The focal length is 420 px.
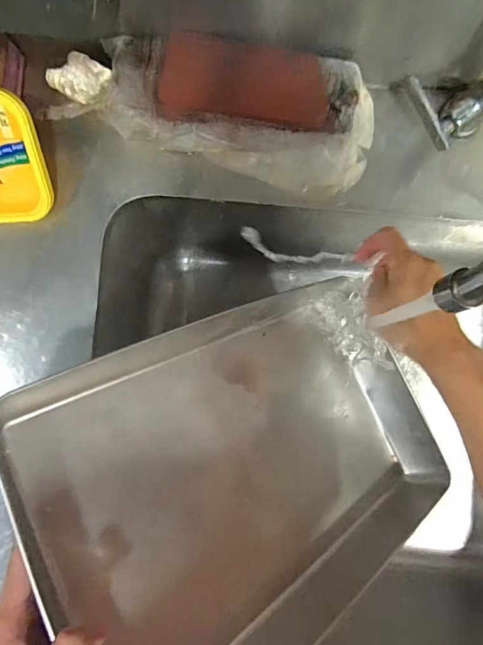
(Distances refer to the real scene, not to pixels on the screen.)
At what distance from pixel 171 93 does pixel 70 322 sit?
0.790 ft

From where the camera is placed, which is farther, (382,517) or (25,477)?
(382,517)

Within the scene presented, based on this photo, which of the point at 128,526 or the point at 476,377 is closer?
the point at 476,377

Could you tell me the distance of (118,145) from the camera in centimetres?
43.7

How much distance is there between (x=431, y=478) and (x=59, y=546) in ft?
1.388

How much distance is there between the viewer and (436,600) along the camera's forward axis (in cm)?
66.3

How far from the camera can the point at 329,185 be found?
430 mm

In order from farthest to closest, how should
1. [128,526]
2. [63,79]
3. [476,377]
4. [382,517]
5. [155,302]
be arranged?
[155,302], [382,517], [63,79], [128,526], [476,377]

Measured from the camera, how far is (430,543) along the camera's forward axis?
0.702m

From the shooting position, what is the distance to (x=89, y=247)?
16.97 inches

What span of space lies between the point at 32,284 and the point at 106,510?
237mm

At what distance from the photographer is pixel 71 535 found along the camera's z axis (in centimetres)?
33.2

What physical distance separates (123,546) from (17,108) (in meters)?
0.388

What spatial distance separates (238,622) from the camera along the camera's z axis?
0.385 meters

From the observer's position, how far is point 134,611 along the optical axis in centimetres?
34.3

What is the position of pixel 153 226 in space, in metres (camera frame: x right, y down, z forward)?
(-0.117, -0.126, 0.558)

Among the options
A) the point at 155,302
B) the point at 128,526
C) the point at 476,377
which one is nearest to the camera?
the point at 476,377

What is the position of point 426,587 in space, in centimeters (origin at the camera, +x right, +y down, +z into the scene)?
(29.5, 42.2, 67.4)

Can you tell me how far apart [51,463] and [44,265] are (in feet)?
0.672

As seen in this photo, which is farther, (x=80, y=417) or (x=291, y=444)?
(x=291, y=444)

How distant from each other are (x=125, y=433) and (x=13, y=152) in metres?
0.277

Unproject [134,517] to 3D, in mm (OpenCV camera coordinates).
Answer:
(-93, 168, 365)

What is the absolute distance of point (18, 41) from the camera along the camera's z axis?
0.417 metres
